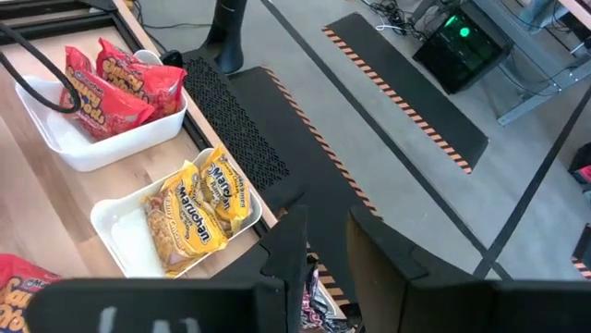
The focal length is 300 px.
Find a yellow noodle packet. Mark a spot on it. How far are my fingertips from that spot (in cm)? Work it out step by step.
Where the fingertips would meet: pixel (329, 218), depth ~ 10.9 cm
Yellow noodle packet: pixel (226, 193), depth ~ 43.7 cm
Ahead = object depth - fingertip depth = 43.7 - 10.9 = 32.8 cm
Right of the fingertips ~ -11.8 cm
Down from the fingertips ~ 2.0 cm
Straight-line distance = sqrt(ahead**2 + right**2 + down**2) = sqrt(32.8**2 + (-11.8)**2 + 2.0**2) = 34.9 cm
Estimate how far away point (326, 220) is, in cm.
150.6
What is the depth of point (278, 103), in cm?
174.1
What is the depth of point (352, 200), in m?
1.61
